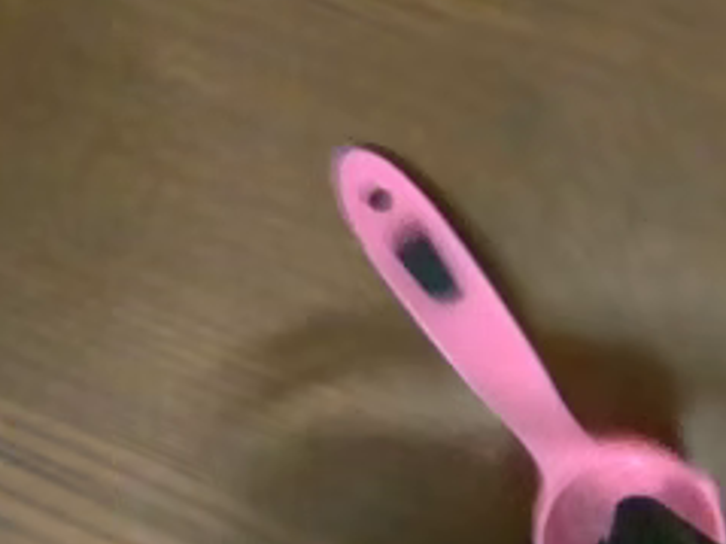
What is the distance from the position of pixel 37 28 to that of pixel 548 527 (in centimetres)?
19.4

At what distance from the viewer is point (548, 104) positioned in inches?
10.23

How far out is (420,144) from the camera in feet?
0.864

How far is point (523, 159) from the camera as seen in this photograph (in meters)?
0.263

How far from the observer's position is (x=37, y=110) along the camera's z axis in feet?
0.874

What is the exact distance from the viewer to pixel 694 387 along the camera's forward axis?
0.891ft

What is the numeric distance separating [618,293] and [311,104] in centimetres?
9.6

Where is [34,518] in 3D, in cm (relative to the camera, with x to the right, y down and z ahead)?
(-9.6, 7.1, 28.8)

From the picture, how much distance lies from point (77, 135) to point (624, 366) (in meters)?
0.161

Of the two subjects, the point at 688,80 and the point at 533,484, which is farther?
the point at 533,484

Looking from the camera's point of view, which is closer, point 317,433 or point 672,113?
point 672,113

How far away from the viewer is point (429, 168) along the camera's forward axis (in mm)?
264

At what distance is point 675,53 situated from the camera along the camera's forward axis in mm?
256

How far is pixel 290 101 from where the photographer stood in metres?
0.263

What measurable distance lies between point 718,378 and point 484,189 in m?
0.079

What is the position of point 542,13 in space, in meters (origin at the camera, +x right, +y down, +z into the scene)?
(0.047, -0.068, 0.256)

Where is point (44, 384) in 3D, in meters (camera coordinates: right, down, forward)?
(-0.091, 0.032, 0.280)

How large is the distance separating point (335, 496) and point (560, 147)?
4.50 inches

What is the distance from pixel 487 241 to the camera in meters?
0.267

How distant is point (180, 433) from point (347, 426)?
47 millimetres
